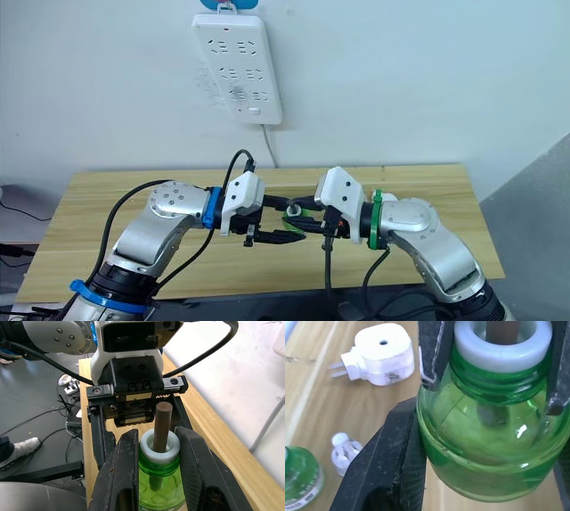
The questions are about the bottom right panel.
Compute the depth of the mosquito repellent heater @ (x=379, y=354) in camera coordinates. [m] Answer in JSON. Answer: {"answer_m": 0.283}
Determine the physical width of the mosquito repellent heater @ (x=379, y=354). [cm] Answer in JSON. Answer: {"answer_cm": 7.2}
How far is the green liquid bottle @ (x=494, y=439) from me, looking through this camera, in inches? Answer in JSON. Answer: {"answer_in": 2.6}
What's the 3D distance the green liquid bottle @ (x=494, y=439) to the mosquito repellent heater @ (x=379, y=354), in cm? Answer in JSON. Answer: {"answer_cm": 23.9}
